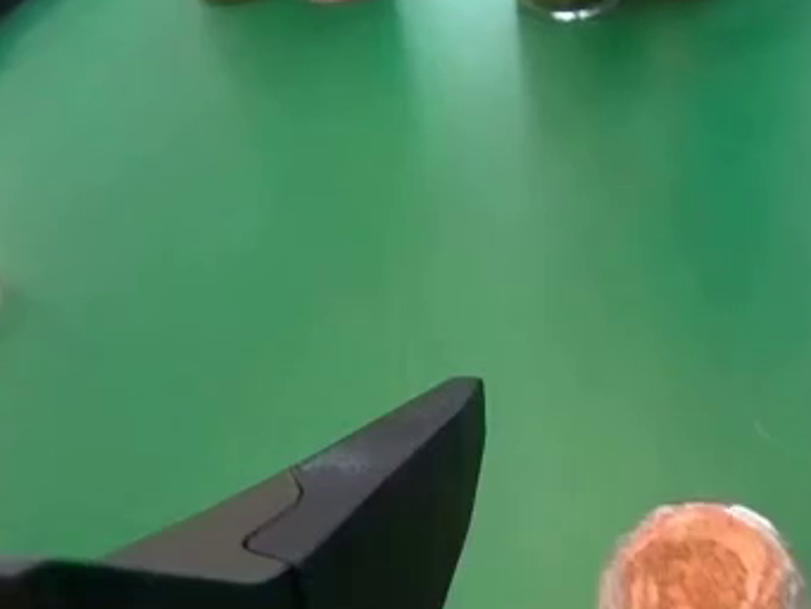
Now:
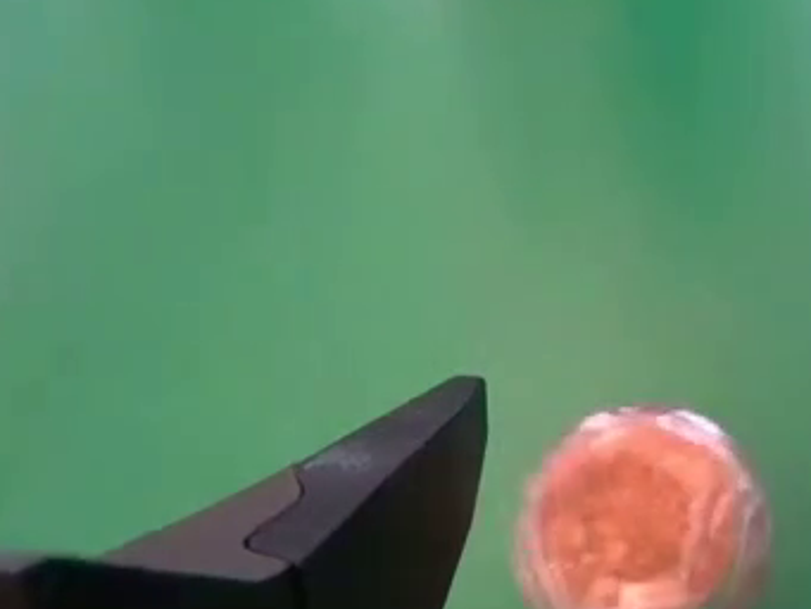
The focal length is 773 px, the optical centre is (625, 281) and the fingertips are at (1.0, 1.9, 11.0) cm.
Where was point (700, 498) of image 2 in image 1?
[755, 572]
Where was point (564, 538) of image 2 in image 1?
[641, 599]
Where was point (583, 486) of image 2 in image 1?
[658, 556]
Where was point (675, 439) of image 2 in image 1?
[735, 523]
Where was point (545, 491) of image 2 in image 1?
[627, 559]
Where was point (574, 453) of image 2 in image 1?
[651, 529]
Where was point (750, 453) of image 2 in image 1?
[793, 547]
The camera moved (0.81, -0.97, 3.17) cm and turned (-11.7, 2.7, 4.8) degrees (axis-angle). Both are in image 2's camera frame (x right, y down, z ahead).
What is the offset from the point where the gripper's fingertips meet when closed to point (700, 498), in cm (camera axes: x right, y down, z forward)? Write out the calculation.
Same point in image 1: (755, 572)
Lens distortion: small
Corrected for the turn = (755, 572) rotated by (11.7, -2.7, -4.8) degrees = (728, 392)
Shift in y = 392 - 498 = -106 px
Pixels from centre = 392 - 281 = 111 px
Depth = (focal length × move down - pixels from centre × move ahead) / shift = (773 × (-0.97) - 111 × 3.17) / (-106) = (-749.81 - 351.87) / (-106) = -1101.68 / (-106) = 10.4 cm
Right of the camera = (x - centre x) × depth / focal length = (700 - 625) × 10.4 / 773 = 1.0 cm
Down from the camera = (y - centre y) × depth / focal length = (498 - 281) × 10.4 / 773 = 2.9 cm
From the fingertips = (right, down, depth) - fingertips = (1.0, 2.9, 10.4) - (1.0, 1.9, 11.0) = (0.0, 1.0, -0.6) cm
If I closed now, would that point be between the fingertips? yes
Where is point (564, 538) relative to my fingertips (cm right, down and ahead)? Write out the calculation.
Same point in image 1: (641, 599)
Lens distortion: small
Corrected for the turn = (641, 599) rotated by (11.7, -2.7, -4.8) degrees = (623, 426)
Shift in y = 426 - 538 = -112 px
Pixels from centre = 426 - 281 = 145 px
Depth = (focal length × move down - pixels from centre × move ahead) / shift = (773 × (-0.97) - 145 × 3.17) / (-112) = (-749.81 - 459.65) / (-112) = -1209.46 / (-112) = 10.8 cm
Right of the camera = (x - centre x) × depth / focal length = (564 - 625) × 10.8 / 773 = -0.9 cm
Down from the camera = (y - centre y) × depth / focal length = (538 - 281) × 10.8 / 773 = 3.6 cm
From the fingertips = (right, down, depth) - fingertips = (-0.9, 3.6, 10.8) - (1.0, 1.9, 11.0) = (-1.9, 1.7, -0.2) cm
If I closed now, would that point be between the fingertips? maybe
